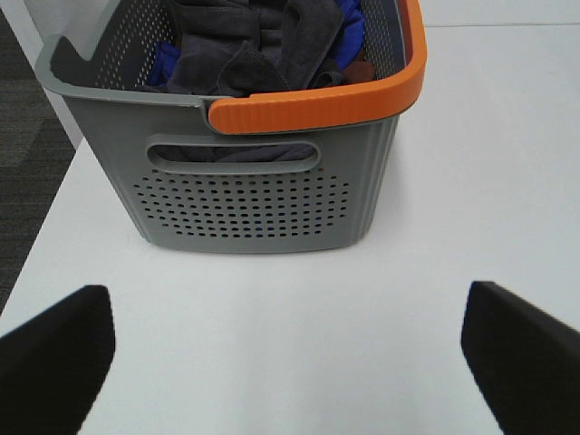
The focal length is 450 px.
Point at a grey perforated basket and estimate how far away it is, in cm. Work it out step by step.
Position in the image: (314, 203)
Endpoints: (37, 62), (369, 226)
Span in pixels = √((369 − 37)² + (226 − 62)²) = 370 px
Physical span ≈ 28.6 cm
Depth = focal length × physical span / span in pixels = 450 × 28.6 / 370 = 34.8 cm
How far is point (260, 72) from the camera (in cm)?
44.8
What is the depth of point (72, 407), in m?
0.10
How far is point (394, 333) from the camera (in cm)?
36.9
